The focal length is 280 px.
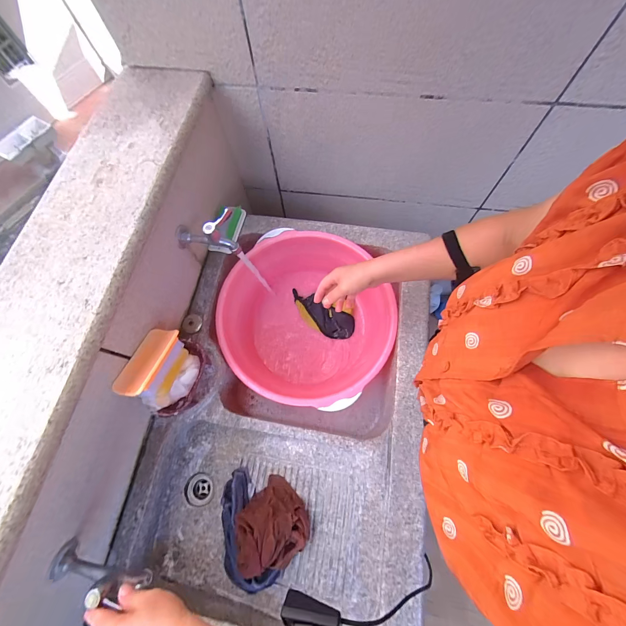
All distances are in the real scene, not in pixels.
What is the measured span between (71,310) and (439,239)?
593 mm

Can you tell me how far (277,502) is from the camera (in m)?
0.546

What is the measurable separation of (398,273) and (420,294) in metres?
0.197

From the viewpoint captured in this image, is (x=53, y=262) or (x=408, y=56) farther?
(x=408, y=56)

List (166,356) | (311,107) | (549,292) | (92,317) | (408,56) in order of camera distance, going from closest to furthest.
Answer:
1. (549,292)
2. (92,317)
3. (166,356)
4. (408,56)
5. (311,107)

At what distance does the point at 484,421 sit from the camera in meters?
0.239

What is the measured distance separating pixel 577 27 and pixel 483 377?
0.659 m

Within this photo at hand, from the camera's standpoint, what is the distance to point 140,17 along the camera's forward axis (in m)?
0.551

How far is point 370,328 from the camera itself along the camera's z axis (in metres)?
0.809

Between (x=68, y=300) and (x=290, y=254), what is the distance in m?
0.503

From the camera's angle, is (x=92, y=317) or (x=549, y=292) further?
(x=92, y=317)

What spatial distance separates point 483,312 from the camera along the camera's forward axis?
279mm

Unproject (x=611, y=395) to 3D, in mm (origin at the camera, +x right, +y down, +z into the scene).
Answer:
(180, 50, 171)

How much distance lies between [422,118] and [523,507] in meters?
0.744

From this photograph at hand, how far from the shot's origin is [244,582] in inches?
20.10

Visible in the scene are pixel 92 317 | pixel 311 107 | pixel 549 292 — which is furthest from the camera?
pixel 311 107

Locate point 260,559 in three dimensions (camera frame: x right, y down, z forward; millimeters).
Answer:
(-90, 424, 490)

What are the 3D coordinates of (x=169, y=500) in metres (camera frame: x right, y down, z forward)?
(-0.313, 0.411, 0.621)

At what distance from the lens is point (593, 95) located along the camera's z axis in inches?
22.02

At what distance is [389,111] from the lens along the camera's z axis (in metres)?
0.647

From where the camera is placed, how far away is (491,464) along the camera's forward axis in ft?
0.724

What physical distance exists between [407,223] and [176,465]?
95.3cm

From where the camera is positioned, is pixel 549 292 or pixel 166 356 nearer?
pixel 549 292
